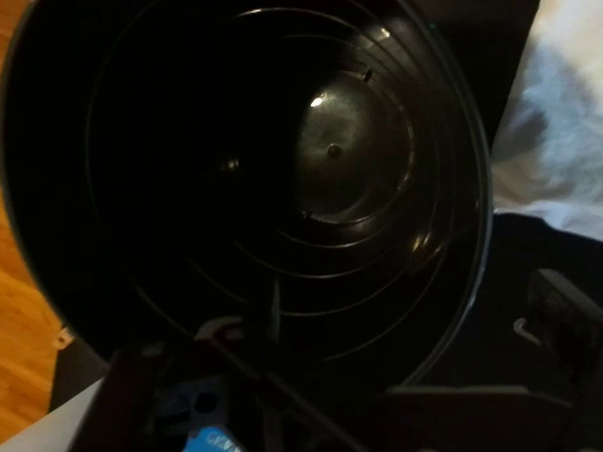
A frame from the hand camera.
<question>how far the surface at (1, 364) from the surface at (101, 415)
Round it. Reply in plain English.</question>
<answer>That's roughly 220 centimeters.</answer>
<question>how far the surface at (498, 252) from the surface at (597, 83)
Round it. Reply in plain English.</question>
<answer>That's roughly 18 centimeters.</answer>
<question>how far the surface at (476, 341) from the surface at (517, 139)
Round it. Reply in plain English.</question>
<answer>That's roughly 23 centimeters.</answer>
